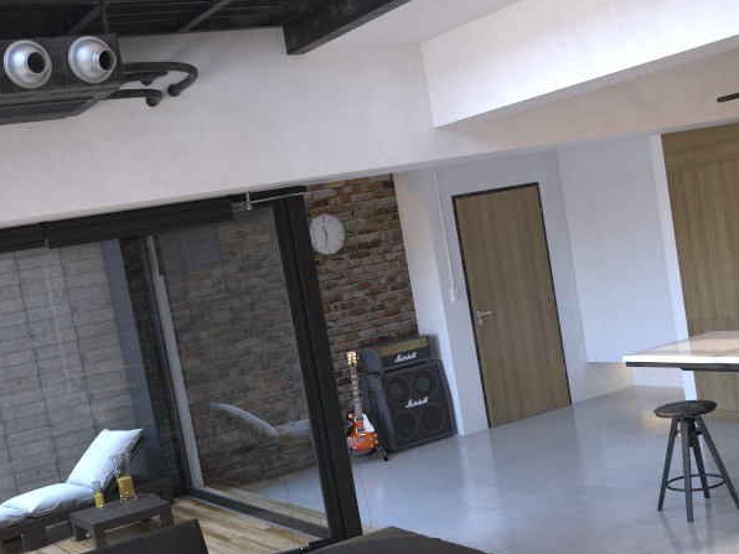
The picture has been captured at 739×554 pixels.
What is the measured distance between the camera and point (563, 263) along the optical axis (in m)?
10.5

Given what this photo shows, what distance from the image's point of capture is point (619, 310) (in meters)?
10.1

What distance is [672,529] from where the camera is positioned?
612cm

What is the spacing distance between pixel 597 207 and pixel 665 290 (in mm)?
1056

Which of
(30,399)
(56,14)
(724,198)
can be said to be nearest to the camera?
(56,14)

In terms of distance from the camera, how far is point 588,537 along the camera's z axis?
6.24 metres

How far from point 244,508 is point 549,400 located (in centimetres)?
488

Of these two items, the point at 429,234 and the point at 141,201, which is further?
the point at 429,234

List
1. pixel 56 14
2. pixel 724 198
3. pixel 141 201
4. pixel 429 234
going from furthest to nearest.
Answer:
1. pixel 429 234
2. pixel 724 198
3. pixel 141 201
4. pixel 56 14

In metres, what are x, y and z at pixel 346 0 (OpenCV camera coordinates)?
(-0.10, -1.23, 5.03)

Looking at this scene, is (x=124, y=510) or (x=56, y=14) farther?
(x=124, y=510)

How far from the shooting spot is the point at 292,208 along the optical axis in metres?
6.10

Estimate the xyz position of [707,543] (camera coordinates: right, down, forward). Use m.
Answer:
(1.80, 1.42, 5.79)

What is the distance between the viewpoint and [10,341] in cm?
578

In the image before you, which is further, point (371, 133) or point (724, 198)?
point (724, 198)

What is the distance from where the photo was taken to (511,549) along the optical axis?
6246 mm

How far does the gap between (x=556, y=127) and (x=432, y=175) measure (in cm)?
339

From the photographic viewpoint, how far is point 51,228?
5.35 meters

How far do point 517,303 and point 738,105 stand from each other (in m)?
3.40

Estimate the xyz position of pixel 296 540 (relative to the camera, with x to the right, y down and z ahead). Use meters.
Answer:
(-0.41, 1.50, 6.15)

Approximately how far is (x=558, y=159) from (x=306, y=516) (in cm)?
543

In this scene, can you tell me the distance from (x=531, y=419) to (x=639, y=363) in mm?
3369

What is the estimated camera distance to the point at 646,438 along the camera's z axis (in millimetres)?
8502
